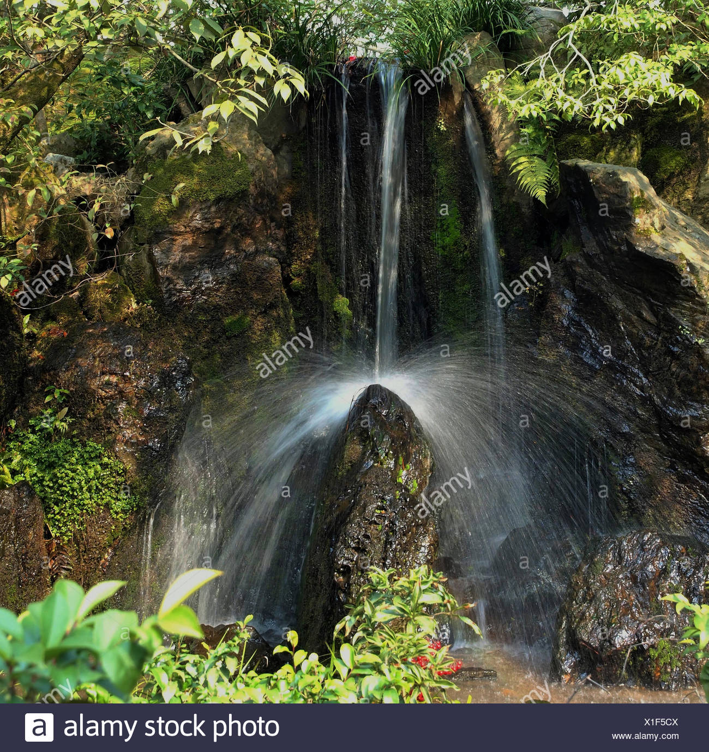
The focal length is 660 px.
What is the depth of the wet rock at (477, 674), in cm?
487.9
